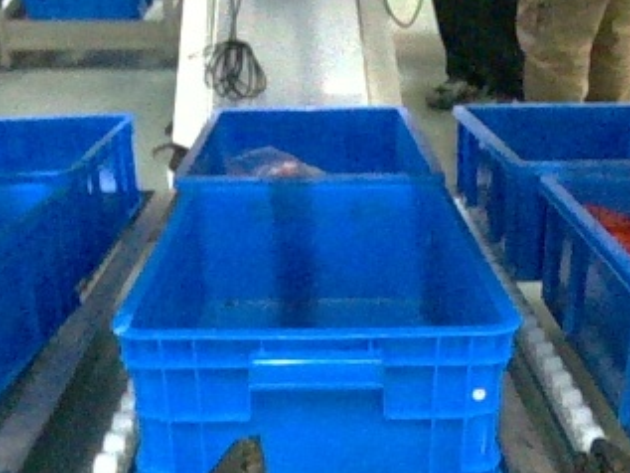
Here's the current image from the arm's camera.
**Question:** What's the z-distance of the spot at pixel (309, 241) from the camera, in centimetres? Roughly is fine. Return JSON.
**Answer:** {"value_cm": 102}

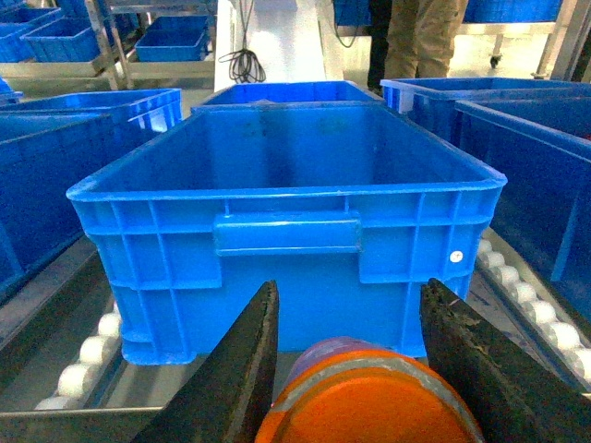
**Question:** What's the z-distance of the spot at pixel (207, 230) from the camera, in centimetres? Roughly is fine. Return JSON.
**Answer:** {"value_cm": 26}

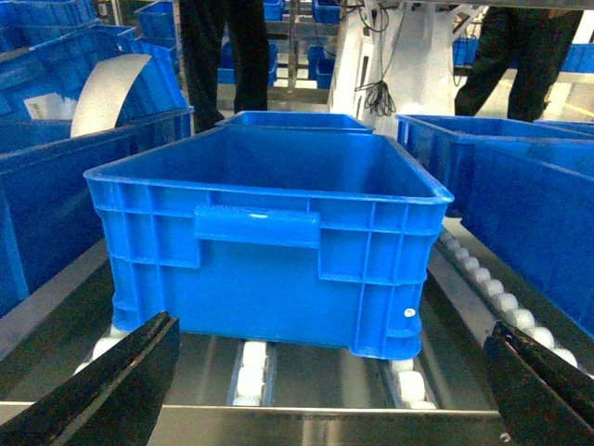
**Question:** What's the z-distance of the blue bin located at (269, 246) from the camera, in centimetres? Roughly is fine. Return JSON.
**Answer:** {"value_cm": 32}

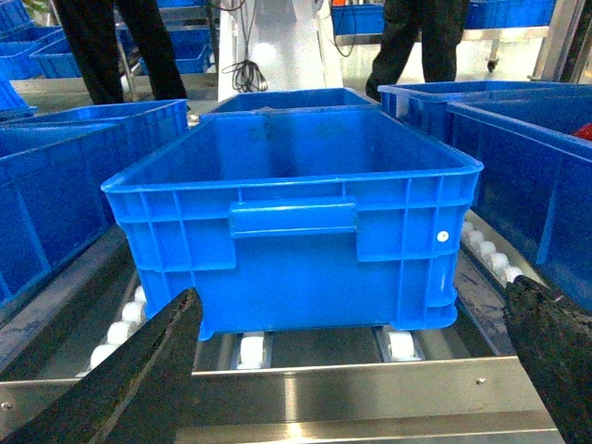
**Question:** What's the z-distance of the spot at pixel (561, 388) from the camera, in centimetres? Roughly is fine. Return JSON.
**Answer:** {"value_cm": 8}

